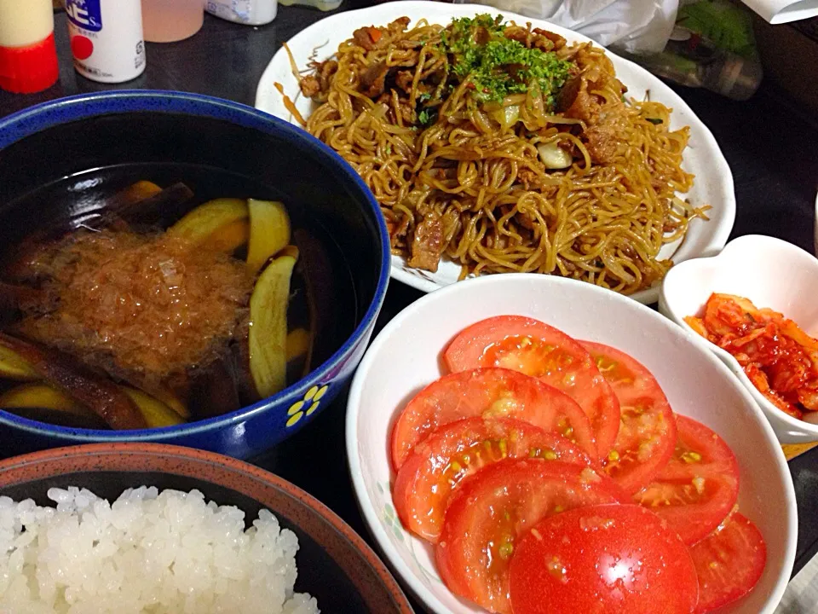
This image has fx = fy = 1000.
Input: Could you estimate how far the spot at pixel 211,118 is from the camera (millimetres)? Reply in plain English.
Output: The depth of the spot at pixel 211,118 is 355 millimetres.
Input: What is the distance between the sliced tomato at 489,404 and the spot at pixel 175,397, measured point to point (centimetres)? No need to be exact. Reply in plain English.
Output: The distance from the sliced tomato at 489,404 to the spot at pixel 175,397 is 11 centimetres.
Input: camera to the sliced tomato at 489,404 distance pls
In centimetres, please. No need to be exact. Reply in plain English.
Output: The sliced tomato at 489,404 appears at a camera distance of 36 centimetres.
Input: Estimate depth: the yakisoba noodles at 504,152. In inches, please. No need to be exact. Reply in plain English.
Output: The distance from the camera to the yakisoba noodles at 504,152 is 18 inches.
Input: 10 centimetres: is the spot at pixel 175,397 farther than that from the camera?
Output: yep
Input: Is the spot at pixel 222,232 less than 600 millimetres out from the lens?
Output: yep
